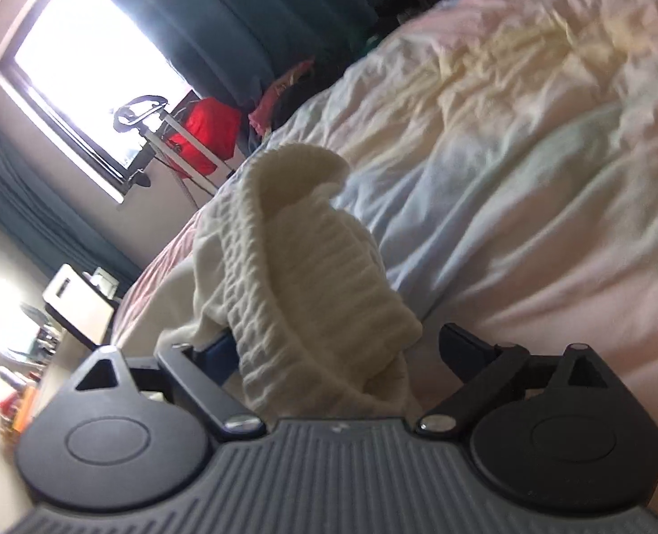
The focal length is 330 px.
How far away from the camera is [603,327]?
0.116 m

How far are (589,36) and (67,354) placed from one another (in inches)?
74.94

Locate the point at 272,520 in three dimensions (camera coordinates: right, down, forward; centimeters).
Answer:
(-0.8, 3.6, 3.7)

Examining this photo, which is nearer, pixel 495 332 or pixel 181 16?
pixel 495 332

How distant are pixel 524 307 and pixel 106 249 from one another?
85.78 inches

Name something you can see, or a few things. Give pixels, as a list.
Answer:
- garment (300,262)

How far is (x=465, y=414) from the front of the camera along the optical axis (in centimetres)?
6.2

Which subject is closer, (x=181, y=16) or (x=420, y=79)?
(x=420, y=79)

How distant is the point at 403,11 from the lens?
1.319 metres

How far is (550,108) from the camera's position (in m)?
0.201

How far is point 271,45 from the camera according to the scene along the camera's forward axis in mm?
1363

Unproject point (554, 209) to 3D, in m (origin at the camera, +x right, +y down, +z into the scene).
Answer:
(0.136, -0.033, 0.166)

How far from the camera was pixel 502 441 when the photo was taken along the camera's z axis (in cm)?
4.9

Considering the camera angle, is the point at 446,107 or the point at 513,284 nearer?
the point at 513,284

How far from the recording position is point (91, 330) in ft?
4.131

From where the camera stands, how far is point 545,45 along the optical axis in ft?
0.873

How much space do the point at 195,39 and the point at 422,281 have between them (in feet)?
5.450

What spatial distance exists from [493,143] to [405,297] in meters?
0.149
